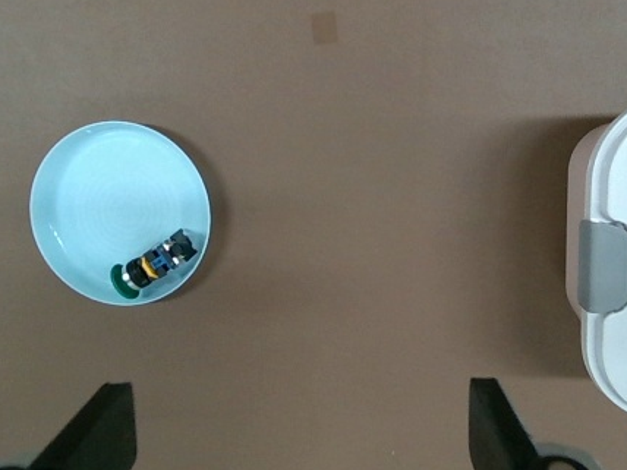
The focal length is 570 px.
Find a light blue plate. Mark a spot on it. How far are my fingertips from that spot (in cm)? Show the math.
Where the fingertips would meet: at (306, 391), depth ≈ 16.4 cm
Light blue plate: at (113, 189), depth ≈ 57.0 cm
Ahead = object depth − fingertip depth = 57.0 − 16.4 = 40.6 cm
Right of the fingertips ≈ -21.9 cm
Down from the fingertips ≈ -5.0 cm
Distance = √(ahead² + right² + down²) = √(40.6² + (-21.9)² + (-5.0)²) = 46.4 cm
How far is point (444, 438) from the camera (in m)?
0.576
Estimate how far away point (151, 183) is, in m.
0.564
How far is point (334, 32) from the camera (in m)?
0.535
